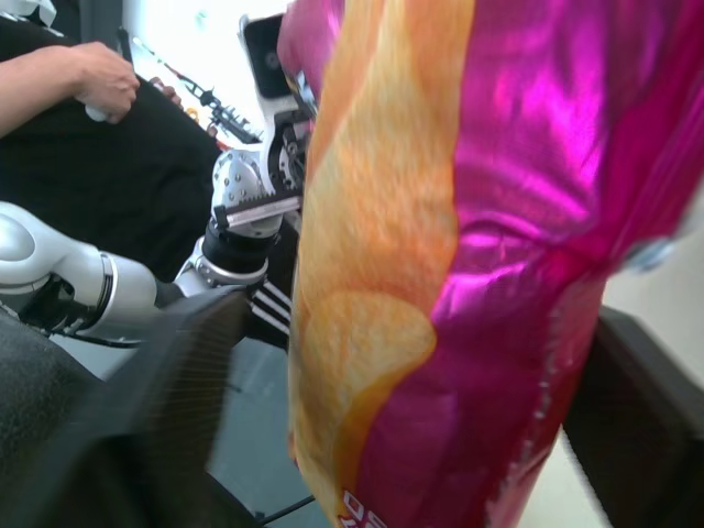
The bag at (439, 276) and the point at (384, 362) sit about 2 cm from each other.
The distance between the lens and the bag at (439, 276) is 6 cm.
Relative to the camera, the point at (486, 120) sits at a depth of 6 cm.
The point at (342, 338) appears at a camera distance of 8 cm.
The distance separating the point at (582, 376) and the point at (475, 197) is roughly 4 cm.
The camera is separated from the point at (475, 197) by 6 cm.
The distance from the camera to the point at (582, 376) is 8 cm.
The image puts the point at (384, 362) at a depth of 7 cm.
